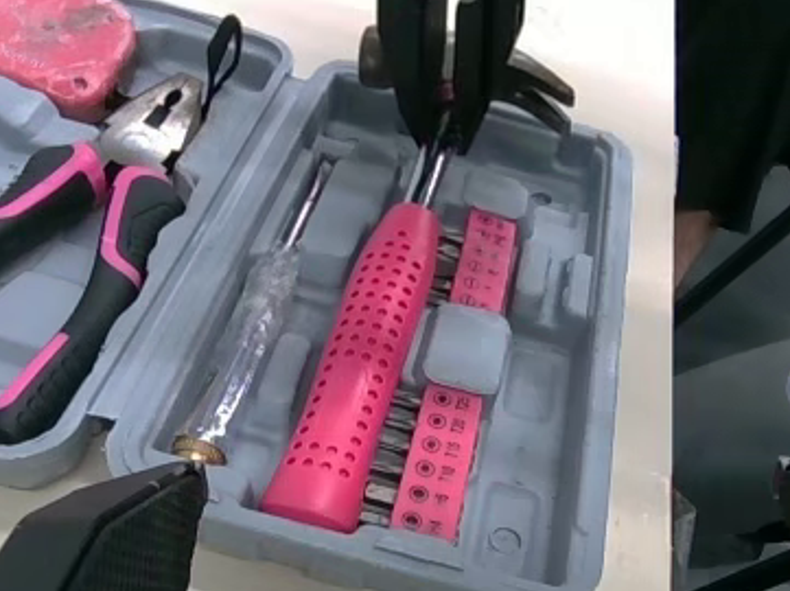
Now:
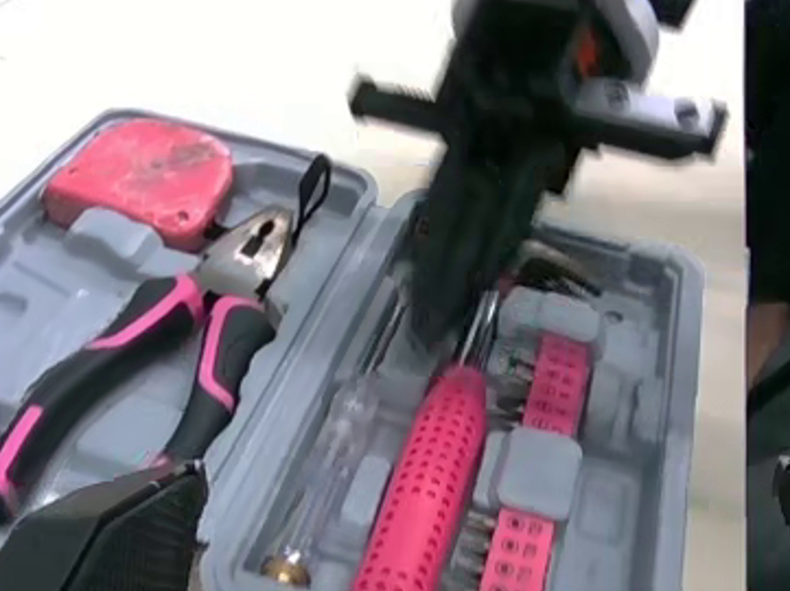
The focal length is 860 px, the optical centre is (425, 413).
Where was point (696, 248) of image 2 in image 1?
[624, 135]
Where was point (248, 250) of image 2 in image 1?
[153, 120]
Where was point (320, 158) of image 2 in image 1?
[229, 20]
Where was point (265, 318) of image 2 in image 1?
[174, 191]
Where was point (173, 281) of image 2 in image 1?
[71, 149]
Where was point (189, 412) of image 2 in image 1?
[91, 288]
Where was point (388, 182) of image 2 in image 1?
[304, 52]
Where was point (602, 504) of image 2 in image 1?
[531, 382]
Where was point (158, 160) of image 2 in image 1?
[50, 22]
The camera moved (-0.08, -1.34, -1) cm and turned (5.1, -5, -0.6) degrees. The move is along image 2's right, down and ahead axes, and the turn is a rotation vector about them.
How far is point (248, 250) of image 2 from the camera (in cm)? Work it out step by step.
Same point in image 1: (153, 120)
Lens distortion: small
With the camera's turn undone = (153, 120) rotated by (-5.1, 5, 0.6) degrees = (242, 206)
Parallax in y = 206 − 250 = -44 px
Pixels from centre = 206 − 413 = -207 px
Depth = (focal length × move down − pixels from centre × move ahead) / parallax = (860 × (-1.34) − (-207) × (-1)) / (-44) = (-1152.4 − 207) / (-44) = -1359.4 / (-44) = 30.9 cm
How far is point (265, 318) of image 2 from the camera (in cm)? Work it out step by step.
Same point in image 1: (174, 191)
Lens distortion: small
With the camera's turn undone = (174, 191) rotated by (-5.1, 5, 0.6) degrees = (259, 273)
Parallax in y = 273 − 318 = -45 px
Pixels from centre = 273 − 413 = -140 px
Depth = (focal length × move down − pixels from centre × move ahead) / parallax = (860 × (-1.34) − (-140) × (-1)) / (-45) = (-1152.4 − 140) / (-45) = -1292.4 / (-45) = 28.7 cm
